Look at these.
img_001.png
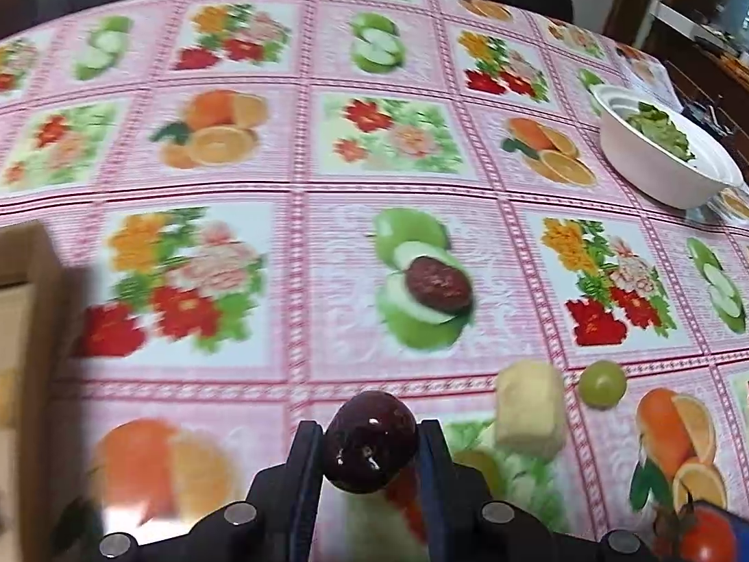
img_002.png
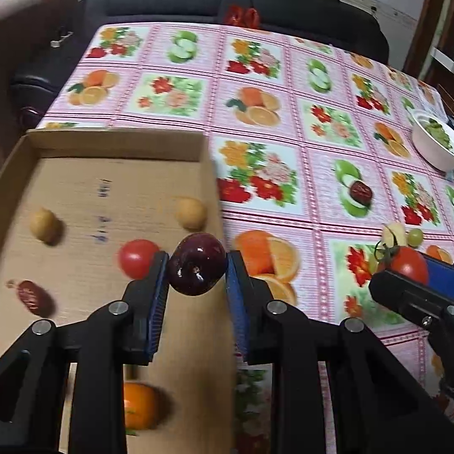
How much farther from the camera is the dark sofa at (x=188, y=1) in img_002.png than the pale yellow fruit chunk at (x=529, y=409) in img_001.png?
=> 0.964 meters
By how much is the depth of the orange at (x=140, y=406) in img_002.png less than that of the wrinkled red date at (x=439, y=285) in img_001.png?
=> 0.075 meters
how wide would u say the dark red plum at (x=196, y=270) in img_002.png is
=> Around 0.030 meters
